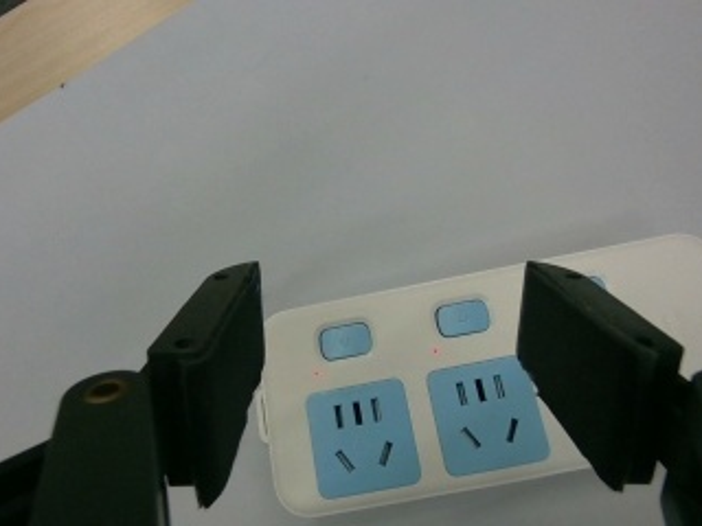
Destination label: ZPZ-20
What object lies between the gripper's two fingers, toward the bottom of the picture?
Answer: A power strip
Can you tell how far the surface at (x=444, y=112) is from the camera? I need it in mm. Number only.
Answer: 225
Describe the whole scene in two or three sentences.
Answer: A white power strip with blue socket panels and blue switches lies on a plain, pale grey surface. Two black gripper fingers reach in from the left and right sides, partly covering it. A strip of light wood-coloured material crosses the top left corner.
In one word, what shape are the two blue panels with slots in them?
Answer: Square
Guess how far the power strip at (x=439, y=404) is from the lens. I need it in mm. Number only.
Answer: 159
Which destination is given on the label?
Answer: ZPZ-20
Under 490 mm from the camera, the surface at (x=470, y=73)? Yes or no?
Answer: Yes.
